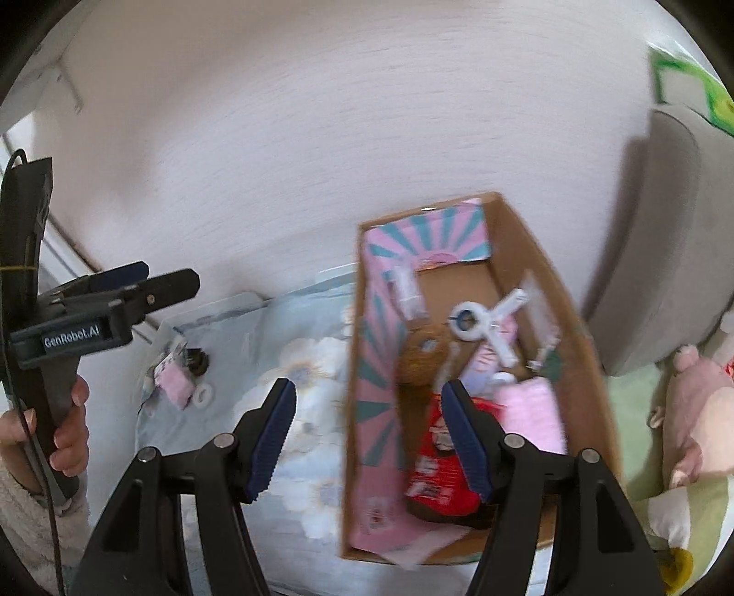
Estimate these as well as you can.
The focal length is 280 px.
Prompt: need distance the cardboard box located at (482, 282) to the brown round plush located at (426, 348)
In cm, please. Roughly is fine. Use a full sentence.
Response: The segment joining the cardboard box located at (482, 282) and the brown round plush located at (426, 348) has a length of 13 centimeters.

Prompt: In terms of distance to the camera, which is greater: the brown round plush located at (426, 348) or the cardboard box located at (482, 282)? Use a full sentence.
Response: Of the brown round plush located at (426, 348) and the cardboard box located at (482, 282), the camera is farther from the cardboard box.

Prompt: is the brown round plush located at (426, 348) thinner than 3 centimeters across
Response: No

